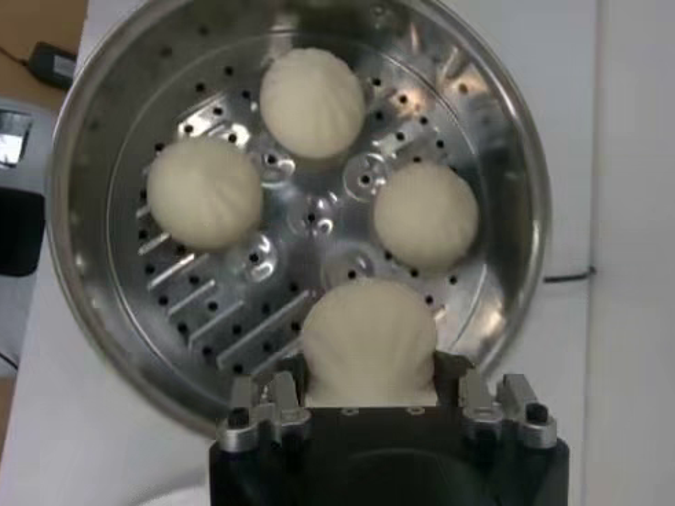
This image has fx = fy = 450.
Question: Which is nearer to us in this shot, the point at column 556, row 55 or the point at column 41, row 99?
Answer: point at column 556, row 55

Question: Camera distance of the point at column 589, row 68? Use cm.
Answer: 55.6

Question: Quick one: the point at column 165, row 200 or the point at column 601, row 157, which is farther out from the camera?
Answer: point at column 601, row 157

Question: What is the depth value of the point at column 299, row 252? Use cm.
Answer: 33.3

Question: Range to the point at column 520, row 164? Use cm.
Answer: 29.4

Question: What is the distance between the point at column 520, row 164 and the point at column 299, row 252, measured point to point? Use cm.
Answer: 16.4

